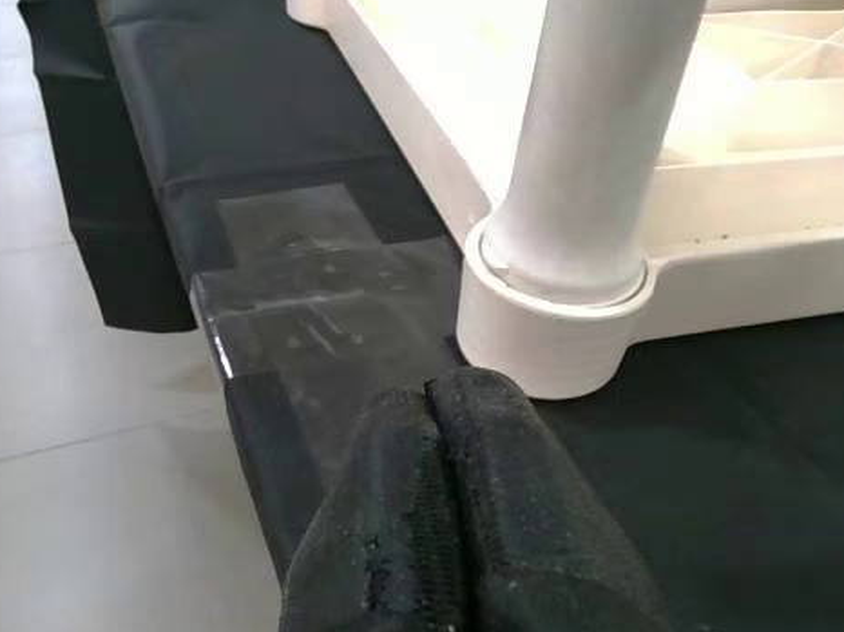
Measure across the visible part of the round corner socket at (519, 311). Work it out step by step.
Actual size: about 4.7 cm
Endpoints: (461, 292), (627, 347)
Apparent size = sqrt((627 - 461)^2 + (347 - 292)^2) = 175 px
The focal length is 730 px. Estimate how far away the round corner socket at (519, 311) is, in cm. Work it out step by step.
Depth = focal length * actual size / apparent size = 730 * 4.7 / 175 = 19.6 cm
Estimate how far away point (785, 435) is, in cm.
20.4
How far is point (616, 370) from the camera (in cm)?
20.9
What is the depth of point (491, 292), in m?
0.190
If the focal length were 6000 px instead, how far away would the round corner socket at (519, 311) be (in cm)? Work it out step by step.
Depth = focal length * actual size / apparent size = 6000 * 4.7 / 175 = 161.1 cm
